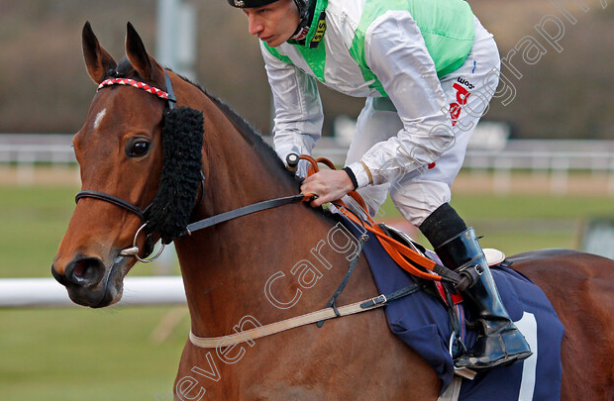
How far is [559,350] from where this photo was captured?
644 centimetres

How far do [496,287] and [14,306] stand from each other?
327 cm

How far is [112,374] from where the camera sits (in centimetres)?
1525

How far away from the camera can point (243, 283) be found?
570 centimetres

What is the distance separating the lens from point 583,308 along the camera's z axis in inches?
269

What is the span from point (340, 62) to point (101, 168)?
1.21 m

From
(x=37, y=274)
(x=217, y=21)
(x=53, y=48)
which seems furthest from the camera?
(x=53, y=48)

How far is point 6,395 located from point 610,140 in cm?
4077

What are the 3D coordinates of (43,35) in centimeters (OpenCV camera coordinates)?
(-867, -543, 6831)

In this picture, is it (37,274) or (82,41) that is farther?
(37,274)

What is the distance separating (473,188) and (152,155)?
43441mm

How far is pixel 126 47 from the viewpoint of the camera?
17.5 ft

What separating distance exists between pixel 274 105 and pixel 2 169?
4573 cm

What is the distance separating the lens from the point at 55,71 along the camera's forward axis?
217 feet

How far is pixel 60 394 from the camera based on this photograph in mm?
13837

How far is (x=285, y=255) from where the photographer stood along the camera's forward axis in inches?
229

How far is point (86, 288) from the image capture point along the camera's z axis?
4.98 m

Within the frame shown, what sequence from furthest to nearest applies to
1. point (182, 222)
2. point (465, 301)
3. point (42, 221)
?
point (42, 221), point (465, 301), point (182, 222)

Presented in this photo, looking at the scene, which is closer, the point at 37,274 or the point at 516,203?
the point at 37,274

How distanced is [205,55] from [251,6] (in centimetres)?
5061

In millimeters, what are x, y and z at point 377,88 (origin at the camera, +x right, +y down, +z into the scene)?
(218, -344, 6412)

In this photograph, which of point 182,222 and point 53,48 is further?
point 53,48

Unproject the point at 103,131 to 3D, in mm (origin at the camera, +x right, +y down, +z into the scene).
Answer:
(-511, -174, 5228)
